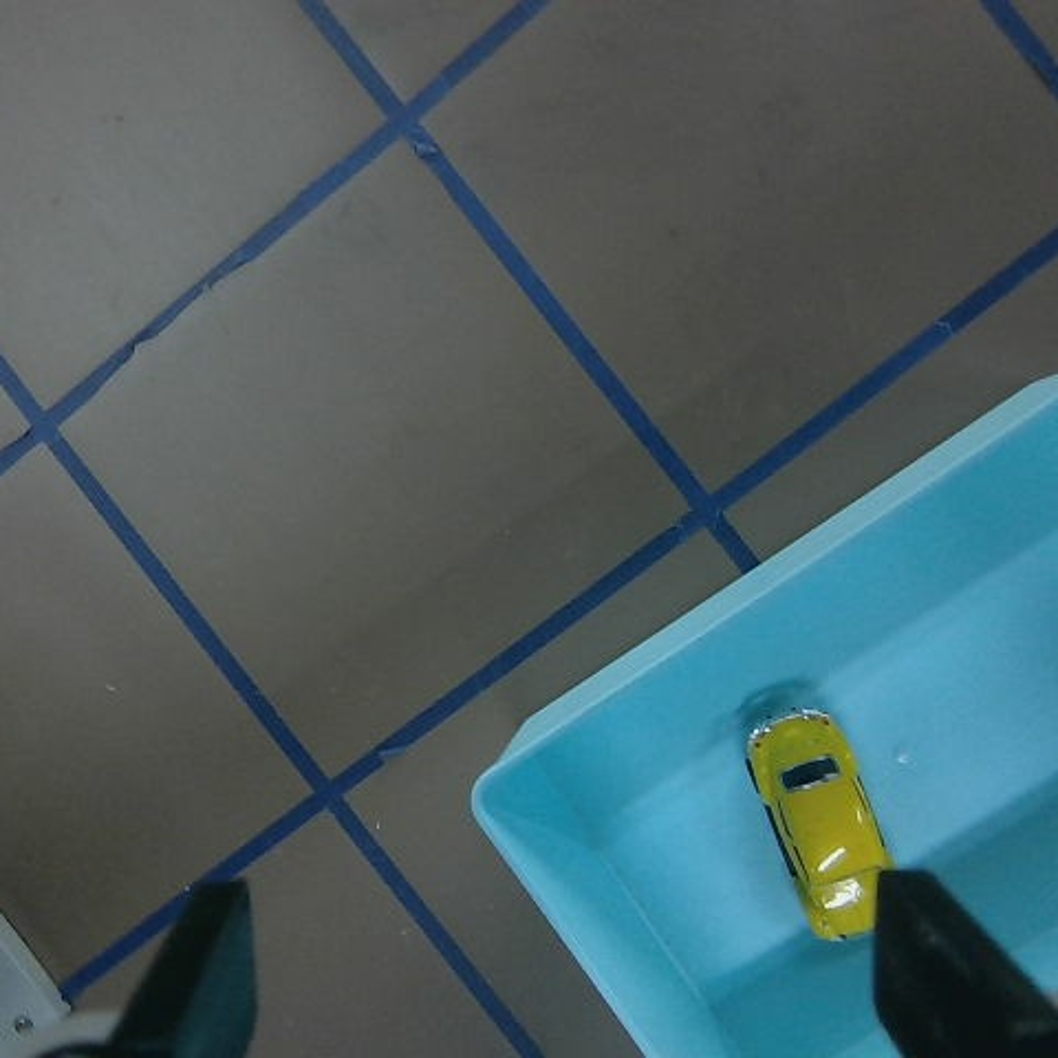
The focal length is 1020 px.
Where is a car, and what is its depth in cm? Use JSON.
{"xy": [801, 761], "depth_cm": 46.5}
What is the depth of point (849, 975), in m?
0.499
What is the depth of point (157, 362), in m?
0.521
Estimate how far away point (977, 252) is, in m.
0.467
